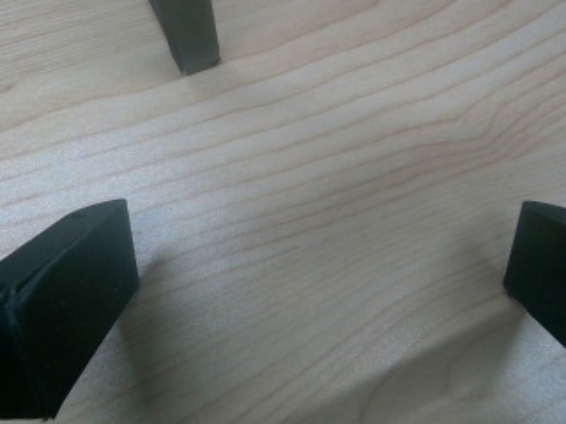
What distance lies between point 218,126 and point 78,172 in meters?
0.047

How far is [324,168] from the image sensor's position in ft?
0.408

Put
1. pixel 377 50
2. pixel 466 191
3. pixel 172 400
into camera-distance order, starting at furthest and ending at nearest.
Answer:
pixel 377 50
pixel 466 191
pixel 172 400

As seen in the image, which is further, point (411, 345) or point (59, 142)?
point (59, 142)

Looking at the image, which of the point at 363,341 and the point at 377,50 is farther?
the point at 377,50

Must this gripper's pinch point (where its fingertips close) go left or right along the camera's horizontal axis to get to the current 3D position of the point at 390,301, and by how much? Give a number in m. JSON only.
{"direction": "right", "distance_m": 0.018}

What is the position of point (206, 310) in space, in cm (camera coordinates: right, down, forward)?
(-2.1, 2.7, 10.6)

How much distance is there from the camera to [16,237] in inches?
4.56

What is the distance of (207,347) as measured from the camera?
10.2cm

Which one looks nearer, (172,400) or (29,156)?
(172,400)

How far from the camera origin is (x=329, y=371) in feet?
0.325

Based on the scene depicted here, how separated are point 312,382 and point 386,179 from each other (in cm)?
6.5

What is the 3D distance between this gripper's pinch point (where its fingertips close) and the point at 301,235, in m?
0.009

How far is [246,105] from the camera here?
0.135 m

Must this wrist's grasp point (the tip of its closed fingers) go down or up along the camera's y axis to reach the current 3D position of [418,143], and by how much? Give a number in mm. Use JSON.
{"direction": "up", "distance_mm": 25}

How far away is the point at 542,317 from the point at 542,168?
6.4 centimetres

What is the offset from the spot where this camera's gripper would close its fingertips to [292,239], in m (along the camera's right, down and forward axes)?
(-0.009, 0.006, 0.003)

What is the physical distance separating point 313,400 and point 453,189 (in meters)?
0.076

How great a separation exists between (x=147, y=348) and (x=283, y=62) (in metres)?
0.107

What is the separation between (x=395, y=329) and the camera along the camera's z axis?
10.3 cm

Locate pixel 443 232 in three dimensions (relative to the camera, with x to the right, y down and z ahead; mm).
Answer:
(48, 6, 115)

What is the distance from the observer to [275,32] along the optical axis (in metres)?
0.150

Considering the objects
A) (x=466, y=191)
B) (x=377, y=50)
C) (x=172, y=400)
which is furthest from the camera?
(x=377, y=50)

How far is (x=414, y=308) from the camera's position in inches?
4.15

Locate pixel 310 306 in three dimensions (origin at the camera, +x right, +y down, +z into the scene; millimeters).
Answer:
(8, 26, 106)

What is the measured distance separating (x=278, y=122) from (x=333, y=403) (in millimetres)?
88

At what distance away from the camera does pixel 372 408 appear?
0.095 meters
